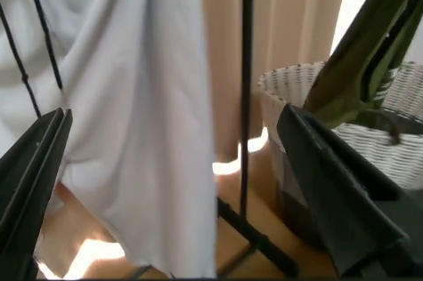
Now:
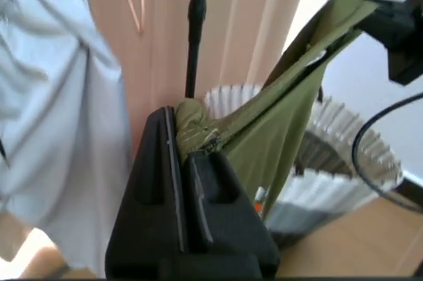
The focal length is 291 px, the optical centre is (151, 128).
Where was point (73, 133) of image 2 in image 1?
[137, 54]
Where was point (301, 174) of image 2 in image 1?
[397, 142]
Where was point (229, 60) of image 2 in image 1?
[280, 43]
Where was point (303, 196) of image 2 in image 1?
[404, 171]
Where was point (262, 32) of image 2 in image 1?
[312, 11]
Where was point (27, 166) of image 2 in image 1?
[85, 112]
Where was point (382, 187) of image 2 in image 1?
out of view
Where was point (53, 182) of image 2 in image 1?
[113, 137]
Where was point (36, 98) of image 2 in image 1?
[96, 2]
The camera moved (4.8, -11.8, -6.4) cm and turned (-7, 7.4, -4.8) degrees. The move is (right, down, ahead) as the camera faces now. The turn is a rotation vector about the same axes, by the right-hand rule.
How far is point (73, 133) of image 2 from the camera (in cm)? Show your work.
In image 1: (137, 54)
Lens distortion: small
Without the rotation = (137, 54) rotated by (7, -7.4, 4.8) degrees = (106, 11)
Parallax in y = 11 − 133 = -122 px
Pixels from centre = 11 − 128 = -117 px
Depth = (focal length × move down − pixels from centre × move ahead) / parallax = (291 × (-11.8) − (-117) × (-6.4)) / (-122) = (-3433.8 − 748.8) / (-122) = -4182.6 / (-122) = 34.3 cm
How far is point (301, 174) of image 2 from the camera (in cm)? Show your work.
In image 1: (397, 142)
Lens distortion: too large to triangulate
Depth ≈ 67.2 cm
